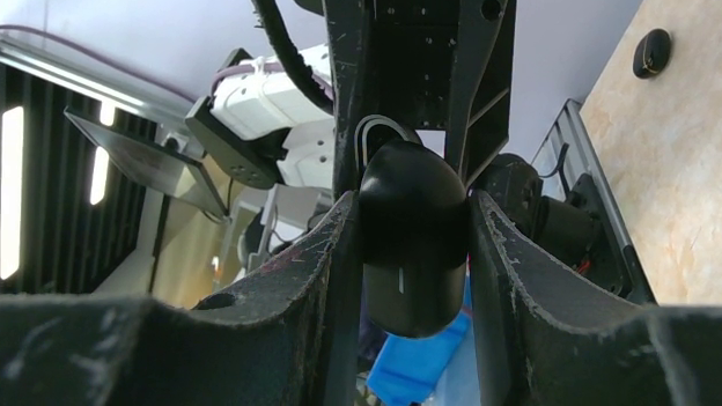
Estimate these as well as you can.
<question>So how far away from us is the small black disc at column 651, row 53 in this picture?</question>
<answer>around 52.9cm</answer>
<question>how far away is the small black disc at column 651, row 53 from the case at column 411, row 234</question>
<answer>around 47.8cm</answer>
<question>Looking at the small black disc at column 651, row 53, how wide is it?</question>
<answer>around 3.9cm</answer>
